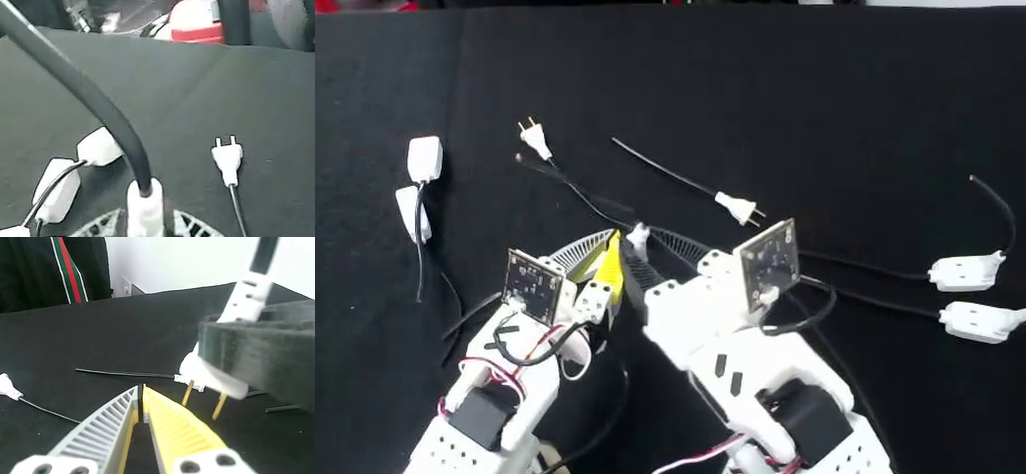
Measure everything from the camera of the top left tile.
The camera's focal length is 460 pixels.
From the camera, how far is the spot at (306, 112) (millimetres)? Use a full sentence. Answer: In camera coordinates, the spot at (306, 112) has a depth of 388 millimetres.
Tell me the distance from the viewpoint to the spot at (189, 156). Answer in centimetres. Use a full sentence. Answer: In this image, the depth of the spot at (189, 156) is roughly 38.4 centimetres.
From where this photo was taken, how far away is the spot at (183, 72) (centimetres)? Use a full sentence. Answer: Measured from the camera, the spot at (183, 72) is 49.5 centimetres away.
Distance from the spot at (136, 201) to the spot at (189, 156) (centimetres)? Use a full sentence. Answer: Measured in 3D, the distance from the spot at (189, 156) to the spot at (136, 201) is 27.3 centimetres.
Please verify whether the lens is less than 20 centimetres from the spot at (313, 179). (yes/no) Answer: no
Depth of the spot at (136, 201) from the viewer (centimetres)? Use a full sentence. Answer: Measured from the camera, the spot at (136, 201) is 11.3 centimetres away.
